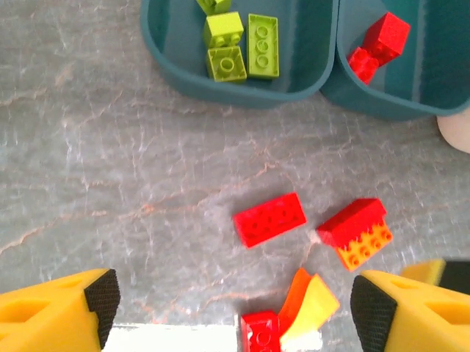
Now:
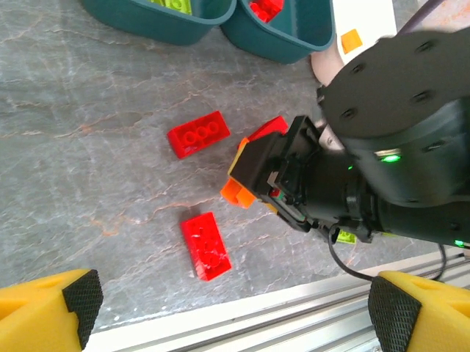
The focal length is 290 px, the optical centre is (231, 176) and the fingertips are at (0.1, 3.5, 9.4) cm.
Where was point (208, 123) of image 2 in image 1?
[281, 209]
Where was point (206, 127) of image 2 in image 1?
[278, 213]
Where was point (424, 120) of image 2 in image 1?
out of view
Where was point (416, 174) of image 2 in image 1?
out of view
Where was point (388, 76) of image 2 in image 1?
out of view
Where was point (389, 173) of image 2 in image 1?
out of view
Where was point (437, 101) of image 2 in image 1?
out of view
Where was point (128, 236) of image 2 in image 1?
[176, 327]
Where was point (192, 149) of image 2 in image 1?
[258, 239]
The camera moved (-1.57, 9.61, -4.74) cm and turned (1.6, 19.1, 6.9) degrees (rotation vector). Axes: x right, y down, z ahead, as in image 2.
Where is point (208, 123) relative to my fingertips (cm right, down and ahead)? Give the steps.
In image 1: (281, 209)
Lens distortion: small
With the camera's turn undone = (281, 209) rotated by (-1.6, -19.1, -6.9) degrees = (188, 217)
Disparity in y = 217 − 123 = 94 px
Pixels from centre = 217 − 176 = 41 px
Depth = (focal length × move down − pixels from centre × move ahead) / disparity = (290 × 9.61 − 41 × (-4.74)) / 94 = (2786.9 − (-194.34)) / 94 = 2981.24 / 94 = 31.7 cm
Right of the camera = (x − centre x) × depth / focal length = (208 − 231) × 31.7 / 290 = -2.5 cm
Down from the camera = (y − centre y) × depth / focal length = (123 − 176) × 31.7 / 290 = -5.8 cm
Offset = (right, down, depth) − fingertips = (-2.5, -5.8, 31.7) − (0.1, 3.5, 9.4) = (-2.6, -9.3, 22.3) cm
Is that point where the fingertips would close? no
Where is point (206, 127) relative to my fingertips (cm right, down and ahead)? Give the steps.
In image 1: (278, 213)
Lens distortion: small
With the camera's turn undone = (278, 213) rotated by (-1.6, -19.1, -6.9) degrees = (185, 221)
Disparity in y = 221 − 127 = 94 px
Pixels from centre = 221 − 176 = 45 px
Depth = (focal length × move down − pixels from centre × move ahead) / disparity = (290 × 9.61 − 45 × (-4.74)) / 94 = (2786.9 − (-213.3)) / 94 = 3000.2 / 94 = 31.9 cm
Right of the camera = (x − centre x) × depth / focal length = (206 − 231) × 31.9 / 290 = -2.8 cm
Down from the camera = (y − centre y) × depth / focal length = (127 − 176) × 31.9 / 290 = -5.4 cm
Offset = (right, down, depth) − fingertips = (-2.8, -5.4, 31.9) − (0.1, 3.5, 9.4) = (-2.9, -8.9, 22.5) cm
Is that point where the fingertips would close? no
